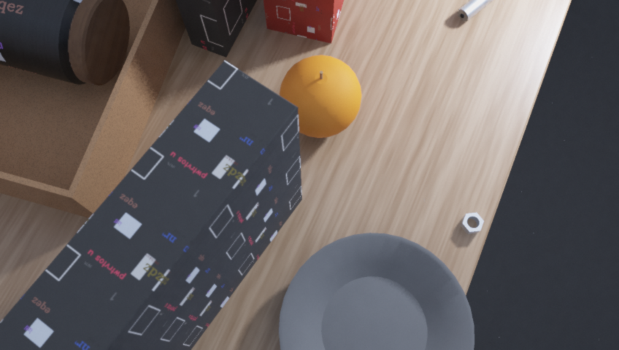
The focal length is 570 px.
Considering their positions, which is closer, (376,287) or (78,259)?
(78,259)

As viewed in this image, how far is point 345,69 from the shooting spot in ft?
1.583

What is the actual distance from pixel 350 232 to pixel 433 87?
164 millimetres

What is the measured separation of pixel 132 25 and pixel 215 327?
304mm

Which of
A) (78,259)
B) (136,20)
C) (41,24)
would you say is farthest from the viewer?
(136,20)

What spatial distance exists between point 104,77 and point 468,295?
91.6 centimetres

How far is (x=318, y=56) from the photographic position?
0.489m

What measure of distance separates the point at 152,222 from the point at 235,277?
0.512 ft

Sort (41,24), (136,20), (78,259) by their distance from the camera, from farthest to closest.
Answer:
(136,20) → (41,24) → (78,259)

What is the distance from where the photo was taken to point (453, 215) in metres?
0.501

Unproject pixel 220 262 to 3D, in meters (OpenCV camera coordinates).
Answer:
(-0.060, 0.059, 0.383)

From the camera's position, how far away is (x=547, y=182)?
4.174 feet

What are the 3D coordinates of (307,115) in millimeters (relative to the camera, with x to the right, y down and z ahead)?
(-2, -49, 475)

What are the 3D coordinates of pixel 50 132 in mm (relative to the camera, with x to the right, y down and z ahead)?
(-238, -39, 525)

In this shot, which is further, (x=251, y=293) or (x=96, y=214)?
(x=251, y=293)

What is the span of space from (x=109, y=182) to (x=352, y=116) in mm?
214

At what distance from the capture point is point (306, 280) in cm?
46.6

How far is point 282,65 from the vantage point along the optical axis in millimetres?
551

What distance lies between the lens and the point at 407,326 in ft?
1.531

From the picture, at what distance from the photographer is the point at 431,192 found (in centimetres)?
50.9

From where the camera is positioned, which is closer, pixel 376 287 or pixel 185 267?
pixel 185 267

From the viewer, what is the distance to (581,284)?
1.199 metres
